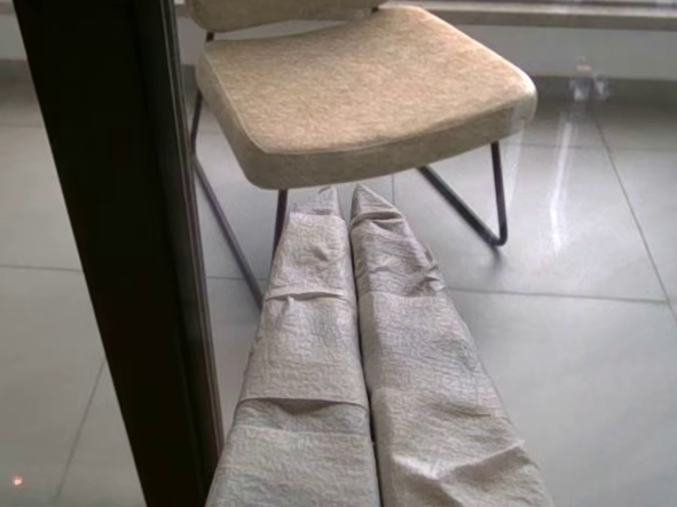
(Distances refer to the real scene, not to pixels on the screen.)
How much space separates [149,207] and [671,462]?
103.4 centimetres

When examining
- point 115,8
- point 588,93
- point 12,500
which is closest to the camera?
point 115,8

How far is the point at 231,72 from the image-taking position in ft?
4.72

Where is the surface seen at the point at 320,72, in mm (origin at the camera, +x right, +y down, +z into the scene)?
(-34, -341, 1439)

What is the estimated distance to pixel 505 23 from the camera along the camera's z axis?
6.115 ft

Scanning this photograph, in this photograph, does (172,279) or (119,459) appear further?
(119,459)

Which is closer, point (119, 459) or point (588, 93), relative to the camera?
point (119, 459)

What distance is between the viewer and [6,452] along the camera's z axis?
1231mm

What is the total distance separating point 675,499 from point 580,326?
1.159ft

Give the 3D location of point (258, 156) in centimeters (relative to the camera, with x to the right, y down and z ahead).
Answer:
(-13.3, -15.9, 125.3)

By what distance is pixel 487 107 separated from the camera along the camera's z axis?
4.349 ft

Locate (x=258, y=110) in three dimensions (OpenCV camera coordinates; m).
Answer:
(-0.141, -0.251, 1.333)

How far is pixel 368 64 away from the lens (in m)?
1.46

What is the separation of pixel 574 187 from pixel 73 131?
138.4 centimetres

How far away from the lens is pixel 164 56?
1.758 ft

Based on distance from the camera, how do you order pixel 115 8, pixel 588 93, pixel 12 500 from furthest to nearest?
pixel 588 93, pixel 12 500, pixel 115 8

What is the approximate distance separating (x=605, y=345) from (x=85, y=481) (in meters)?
0.96

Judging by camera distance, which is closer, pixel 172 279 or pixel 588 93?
pixel 172 279

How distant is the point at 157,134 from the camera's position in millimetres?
556

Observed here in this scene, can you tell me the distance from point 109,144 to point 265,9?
3.543 feet

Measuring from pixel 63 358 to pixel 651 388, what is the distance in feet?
3.49

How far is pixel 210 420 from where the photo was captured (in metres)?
0.81

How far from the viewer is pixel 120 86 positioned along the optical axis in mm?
522
